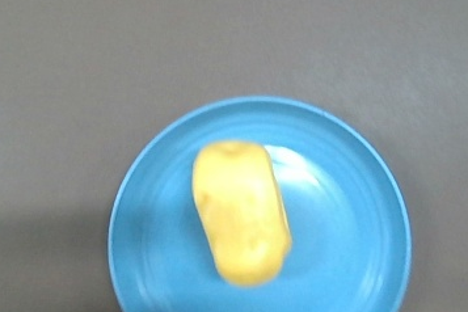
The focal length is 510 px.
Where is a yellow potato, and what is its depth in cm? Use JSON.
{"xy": [237, 194], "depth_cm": 30.0}
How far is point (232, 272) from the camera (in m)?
0.30
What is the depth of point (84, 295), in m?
0.36
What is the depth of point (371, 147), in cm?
32.3
